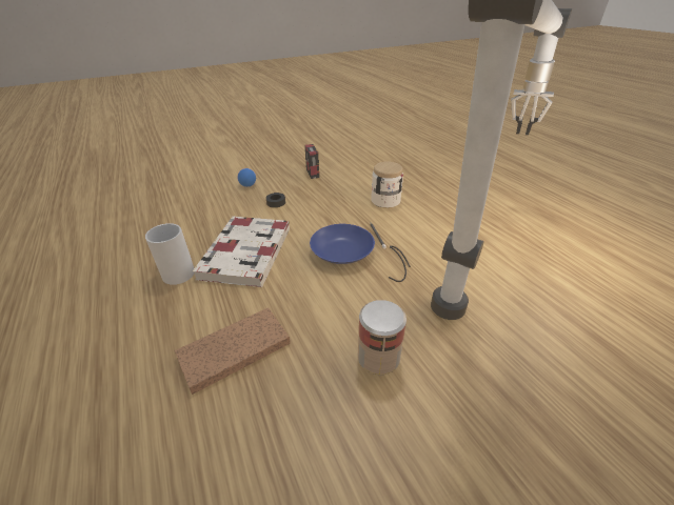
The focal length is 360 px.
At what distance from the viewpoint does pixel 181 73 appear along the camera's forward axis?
7.986 ft

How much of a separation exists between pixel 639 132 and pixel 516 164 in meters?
0.683

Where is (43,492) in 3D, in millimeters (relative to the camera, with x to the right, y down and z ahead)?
(-386, 317, 480)

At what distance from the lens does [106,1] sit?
2.187 m

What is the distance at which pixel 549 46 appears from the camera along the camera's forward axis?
0.782m

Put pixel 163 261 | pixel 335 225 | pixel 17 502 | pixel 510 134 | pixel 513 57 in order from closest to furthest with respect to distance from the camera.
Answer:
pixel 513 57 < pixel 17 502 < pixel 163 261 < pixel 335 225 < pixel 510 134

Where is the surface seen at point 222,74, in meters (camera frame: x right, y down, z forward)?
(-0.752, -1.175, 2.395)

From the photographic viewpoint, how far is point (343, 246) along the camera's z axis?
88.9cm

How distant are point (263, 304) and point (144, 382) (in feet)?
0.805

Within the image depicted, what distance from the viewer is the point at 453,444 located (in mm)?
522

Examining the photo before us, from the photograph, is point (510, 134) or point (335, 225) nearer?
point (335, 225)

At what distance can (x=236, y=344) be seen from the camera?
2.101 feet

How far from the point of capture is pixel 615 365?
62.1 centimetres

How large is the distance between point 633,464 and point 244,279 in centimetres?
70.6

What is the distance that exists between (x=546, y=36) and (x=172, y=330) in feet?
3.200

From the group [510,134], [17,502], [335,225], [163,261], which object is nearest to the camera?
[17,502]

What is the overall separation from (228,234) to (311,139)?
28.15 inches

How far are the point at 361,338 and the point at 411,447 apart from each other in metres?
0.168

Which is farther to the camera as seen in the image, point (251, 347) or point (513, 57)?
point (251, 347)

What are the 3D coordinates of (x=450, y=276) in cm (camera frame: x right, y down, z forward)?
(20.5, 4.3, 66.0)

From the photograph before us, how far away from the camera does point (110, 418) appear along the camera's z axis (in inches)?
22.00

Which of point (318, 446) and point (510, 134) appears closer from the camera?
point (318, 446)

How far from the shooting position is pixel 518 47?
0.362 metres
